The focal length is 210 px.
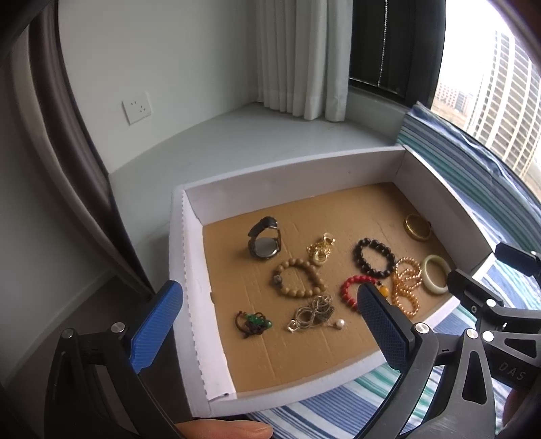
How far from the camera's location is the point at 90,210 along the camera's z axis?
0.413 metres

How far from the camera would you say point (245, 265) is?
326 mm

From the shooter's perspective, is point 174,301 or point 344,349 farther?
point 344,349

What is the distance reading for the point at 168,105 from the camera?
22.67 inches

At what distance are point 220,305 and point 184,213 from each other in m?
0.143

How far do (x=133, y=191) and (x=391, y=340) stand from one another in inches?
23.66

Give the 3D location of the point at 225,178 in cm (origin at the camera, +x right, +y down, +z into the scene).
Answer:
(-6.7, -7.2, 31.7)

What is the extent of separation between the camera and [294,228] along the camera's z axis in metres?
0.368

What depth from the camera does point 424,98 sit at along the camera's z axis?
48.1 cm

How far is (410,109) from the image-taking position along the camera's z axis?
19.67 inches

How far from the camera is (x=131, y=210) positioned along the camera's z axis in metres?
0.431

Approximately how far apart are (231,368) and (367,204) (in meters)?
0.385

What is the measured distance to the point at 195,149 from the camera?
0.579m

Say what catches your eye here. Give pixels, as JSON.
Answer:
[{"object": "tan bead bracelet", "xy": [299, 278]}, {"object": "dark watch", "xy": [264, 238]}, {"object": "pale jade bangle", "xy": [436, 275]}, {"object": "amber bead string", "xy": [406, 285]}, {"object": "gold bangle", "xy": [418, 227]}, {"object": "red bead bracelet", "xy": [352, 290]}]

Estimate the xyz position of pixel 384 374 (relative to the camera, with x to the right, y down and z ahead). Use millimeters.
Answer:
(162, 211, 202)

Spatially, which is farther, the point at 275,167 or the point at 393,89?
the point at 393,89

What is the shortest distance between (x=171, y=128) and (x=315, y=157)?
572mm
